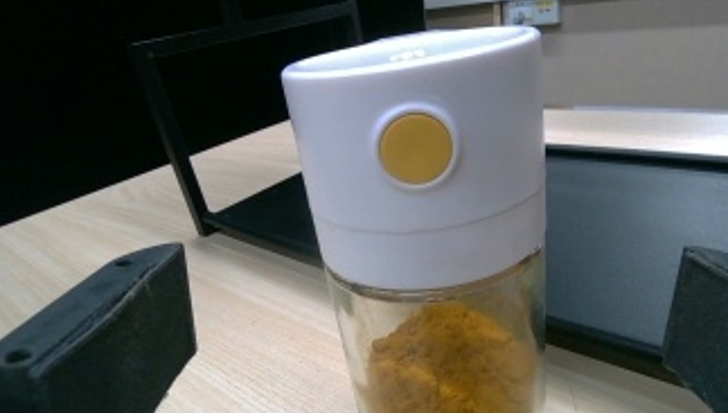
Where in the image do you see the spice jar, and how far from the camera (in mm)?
(433,260), 111 mm

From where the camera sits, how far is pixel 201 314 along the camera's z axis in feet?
0.917

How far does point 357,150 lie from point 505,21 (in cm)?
176.9

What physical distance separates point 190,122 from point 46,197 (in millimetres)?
355

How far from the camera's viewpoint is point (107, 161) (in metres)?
1.180

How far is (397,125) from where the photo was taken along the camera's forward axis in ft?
0.332

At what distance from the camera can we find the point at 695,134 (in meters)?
0.420

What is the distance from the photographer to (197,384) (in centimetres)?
22.5

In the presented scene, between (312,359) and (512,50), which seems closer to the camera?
(512,50)

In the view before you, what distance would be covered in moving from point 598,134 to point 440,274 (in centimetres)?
41.2

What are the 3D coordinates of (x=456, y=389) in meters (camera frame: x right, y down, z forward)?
(0.025, 0.049, 0.128)

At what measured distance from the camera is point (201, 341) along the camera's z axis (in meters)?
0.254

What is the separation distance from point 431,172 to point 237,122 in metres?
1.246

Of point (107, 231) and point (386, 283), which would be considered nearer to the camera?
point (386, 283)

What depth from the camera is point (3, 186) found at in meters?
1.060

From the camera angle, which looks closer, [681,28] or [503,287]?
[503,287]

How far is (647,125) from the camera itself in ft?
1.508

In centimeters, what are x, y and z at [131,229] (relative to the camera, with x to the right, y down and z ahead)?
(-19.6, 1.9, 42.0)
